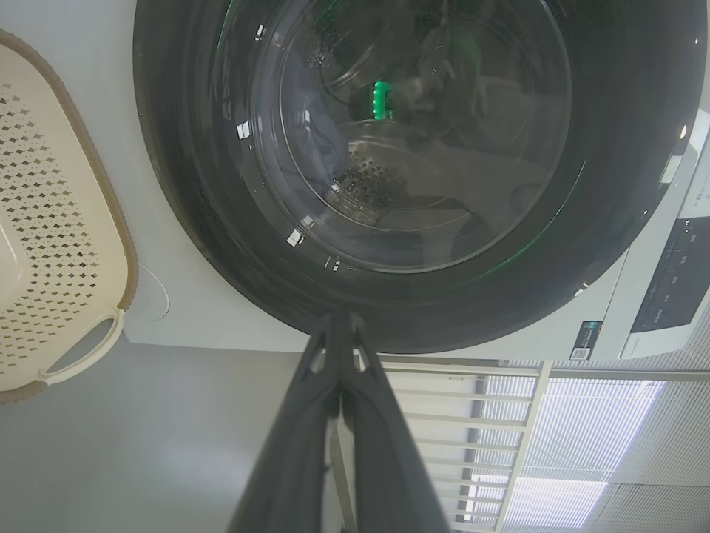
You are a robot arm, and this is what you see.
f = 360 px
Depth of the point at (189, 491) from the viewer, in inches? 27.9 inches
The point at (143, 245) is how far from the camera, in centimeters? 43.5 centimeters
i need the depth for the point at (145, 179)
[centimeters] 38.6 centimeters
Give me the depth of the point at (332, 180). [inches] 15.1 inches
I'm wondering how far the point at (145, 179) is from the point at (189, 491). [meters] 0.637 meters
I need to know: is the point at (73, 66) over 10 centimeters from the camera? yes
